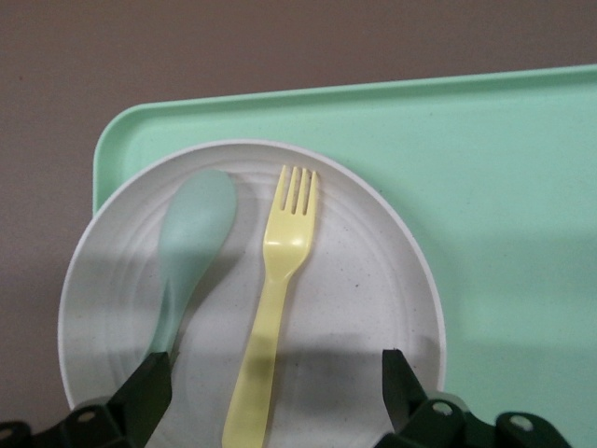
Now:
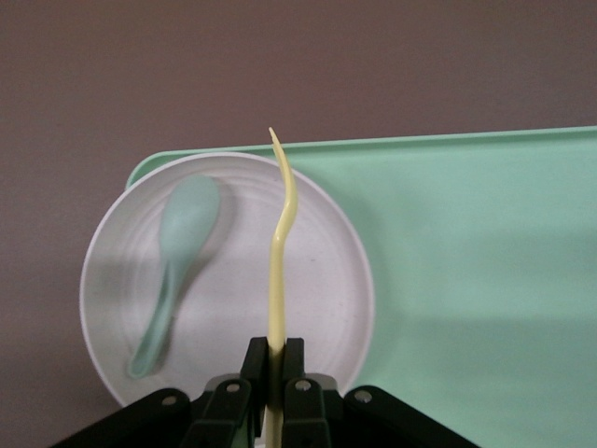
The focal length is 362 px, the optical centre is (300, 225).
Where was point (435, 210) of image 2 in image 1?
[499, 179]
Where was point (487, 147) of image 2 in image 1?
[573, 94]
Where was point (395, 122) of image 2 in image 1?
[443, 65]
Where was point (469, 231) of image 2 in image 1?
[548, 208]
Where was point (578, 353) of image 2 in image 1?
out of view
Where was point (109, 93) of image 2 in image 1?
[82, 39]
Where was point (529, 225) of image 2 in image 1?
out of view
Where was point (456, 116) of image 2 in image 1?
[528, 54]
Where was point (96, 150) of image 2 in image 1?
[65, 109]
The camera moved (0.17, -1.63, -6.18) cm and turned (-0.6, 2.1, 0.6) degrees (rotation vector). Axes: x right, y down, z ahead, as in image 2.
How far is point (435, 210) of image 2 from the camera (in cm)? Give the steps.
Same point in image 1: (499, 179)
Lens distortion: small
Corrected for the turn = (499, 179) rotated by (0.6, -2.1, -0.6) degrees = (482, 174)
Parallax in x = 482 - 435 = 47 px
Pixels from centre = 482 - 300 = 182 px
Depth = (focal length × move right - pixels from centre × move ahead) / parallax = (362 × 0.17 - 182 × (-6.18)) / 47 = (61.54 - (-1124.76)) / 47 = 1186.3 / 47 = 25.2 cm
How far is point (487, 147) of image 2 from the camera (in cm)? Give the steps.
Same point in image 1: (573, 94)
Lens distortion: small
Corrected for the turn = (573, 94) rotated by (0.6, -2.1, -0.6) degrees = (552, 90)
Parallax in x = 552 - 487 = 65 px
Pixels from centre = 552 - 300 = 252 px
Depth = (focal length × move right - pixels from centre × move ahead) / parallax = (362 × 0.17 - 252 × (-6.18)) / 65 = (61.54 - (-1557.36)) / 65 = 1618.9 / 65 = 24.9 cm
